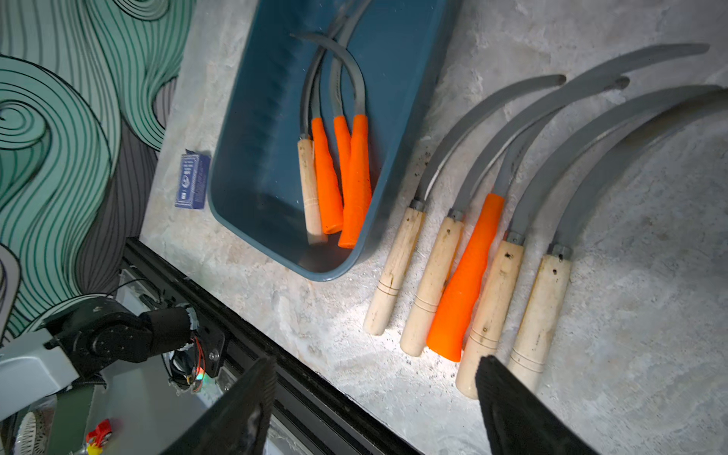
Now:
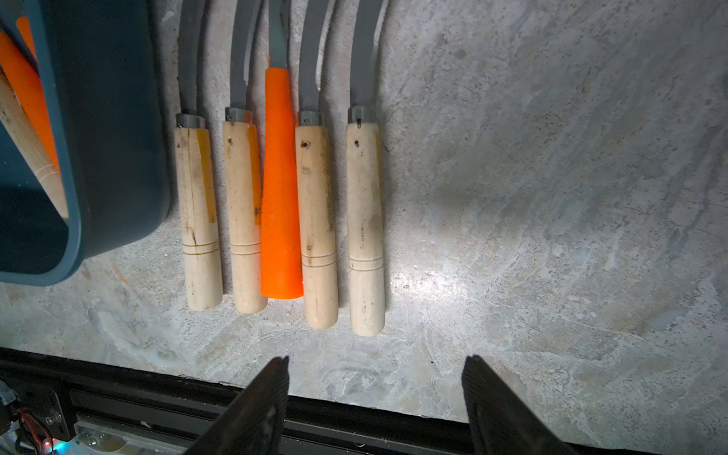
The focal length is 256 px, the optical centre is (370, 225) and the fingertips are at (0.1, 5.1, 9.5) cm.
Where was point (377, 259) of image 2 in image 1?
[542, 365]
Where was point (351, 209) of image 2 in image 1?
[532, 315]
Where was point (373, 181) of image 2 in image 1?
[559, 303]
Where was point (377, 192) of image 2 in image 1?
[558, 312]
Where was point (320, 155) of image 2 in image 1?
[517, 266]
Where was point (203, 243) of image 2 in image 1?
[394, 288]
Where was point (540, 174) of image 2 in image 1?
out of view
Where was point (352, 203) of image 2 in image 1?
[535, 311]
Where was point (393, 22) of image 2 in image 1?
[605, 196]
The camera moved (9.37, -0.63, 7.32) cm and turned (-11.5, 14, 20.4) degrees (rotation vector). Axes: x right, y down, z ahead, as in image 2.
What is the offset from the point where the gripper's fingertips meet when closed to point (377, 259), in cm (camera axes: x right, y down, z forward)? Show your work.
Match in image 1: (542, 365)
Lens distortion: small
With the camera's turn undone = (542, 365) rotated by (11.5, -14, -20.4) degrees = (478, 247)
Shift in x = 478 - 377 = 101 px
Pixels from centre = 478 - 370 = 108 px
Depth = (focal length * move right - pixels from centre * move ahead) / shift = (256 * 9.37 - 108 * 7.32) / 101 = (2398.72 - 790.56) / 101 = 1608.16 / 101 = 15.9 cm
Right of the camera = (x - centre x) * depth / focal length = (377 - 370) * 15.9 / 256 = 0.4 cm
Down from the camera = (y - centre y) * depth / focal length = (259 - 225) * 15.9 / 256 = 2.1 cm
Offset = (right, down, depth) - fingertips = (0.4, 2.1, 15.9) - (0.1, 5.1, 9.5) = (0.3, -3.0, 6.4) cm
Between the fingers? no
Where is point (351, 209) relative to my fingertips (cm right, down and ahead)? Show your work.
Match in image 1: (532, 315)
Lens distortion: small
With the camera's turn undone = (532, 315) rotated by (11.5, -14, -20.4) degrees = (462, 212)
Shift in x = 462 - 351 = 111 px
Pixels from centre = 462 - 370 = 92 px
Depth = (focal length * move right - pixels from centre * move ahead) / shift = (256 * 9.37 - 92 * 7.32) / 111 = (2398.72 - 673.44) / 111 = 1725.28 / 111 = 15.5 cm
Right of the camera = (x - centre x) * depth / focal length = (351 - 370) * 15.5 / 256 = -1.2 cm
Down from the camera = (y - centre y) * depth / focal length = (209 - 225) * 15.5 / 256 = -1.0 cm
Offset = (right, down, depth) - fingertips = (-1.2, -1.0, 15.5) - (0.1, 5.1, 9.5) = (-1.3, -6.1, 6.0) cm
Between the fingers? no
